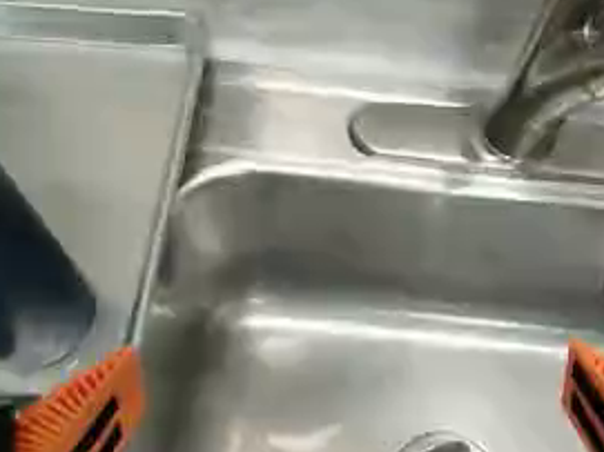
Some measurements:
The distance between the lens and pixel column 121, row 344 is 33.7 cm.
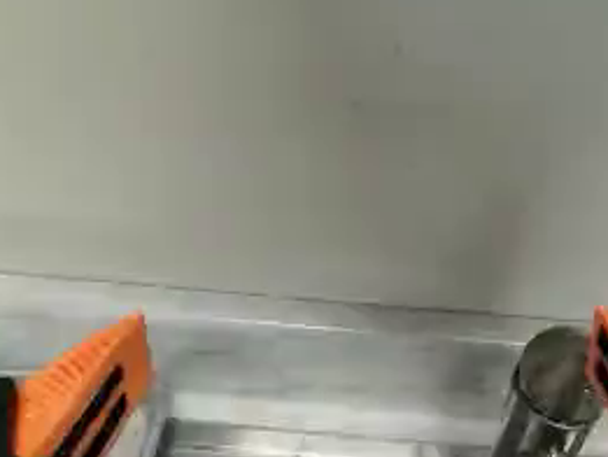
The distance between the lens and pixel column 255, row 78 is 31.9 cm.
